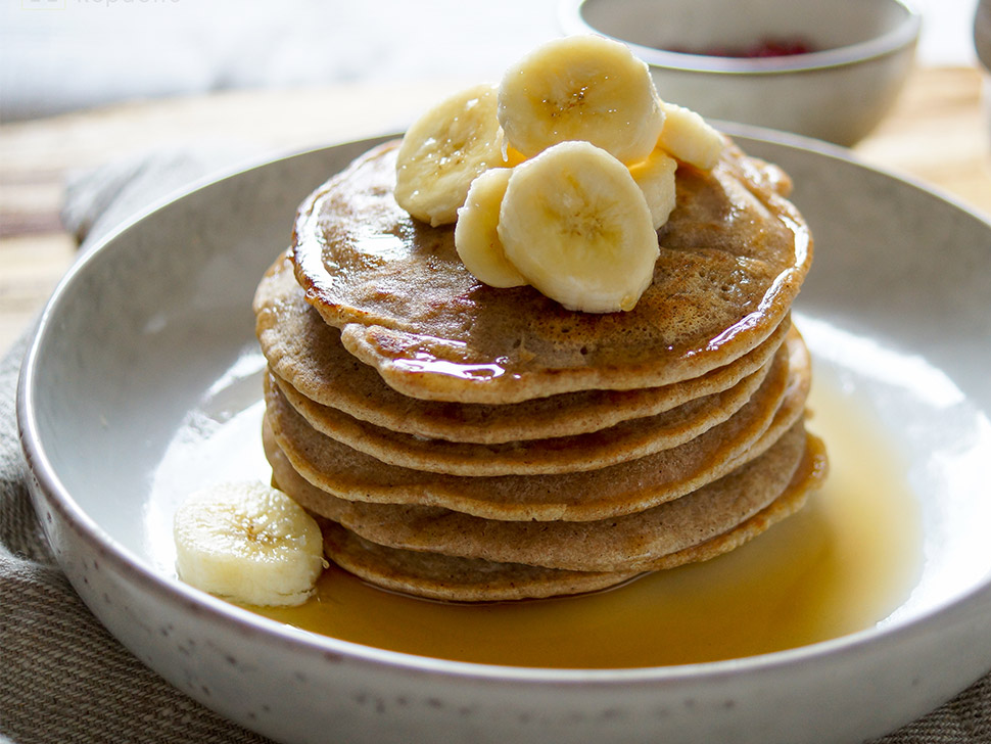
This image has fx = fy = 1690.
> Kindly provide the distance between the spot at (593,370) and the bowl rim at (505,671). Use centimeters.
about 6.7 cm
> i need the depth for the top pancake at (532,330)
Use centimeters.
about 34.1 cm
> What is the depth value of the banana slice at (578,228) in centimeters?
about 33.6 cm
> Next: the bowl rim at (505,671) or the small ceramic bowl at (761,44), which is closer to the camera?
the bowl rim
